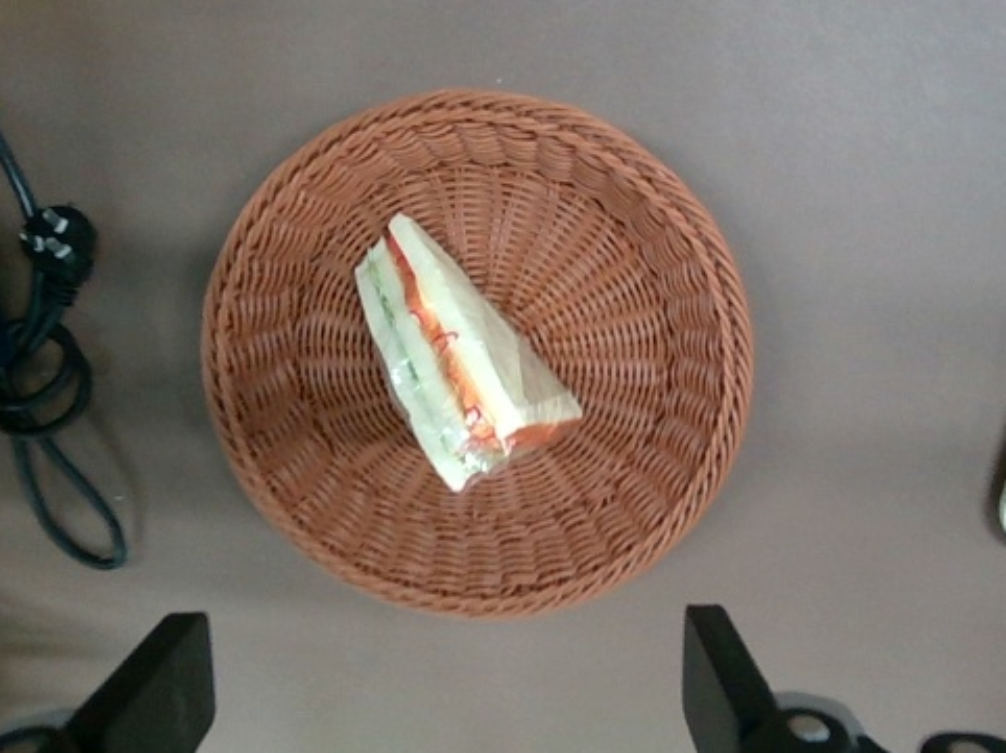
Teleop here, how wide is the round reddish-brown wicker basket near (x=572, y=228) so I can set the jaws in centimeters? Tell me briefly. Roughly 28.9 cm.
The round reddish-brown wicker basket near (x=572, y=228) is how far from the camera in centimeters? Tell me briefly. Roughly 44.6 cm from the viewpoint.
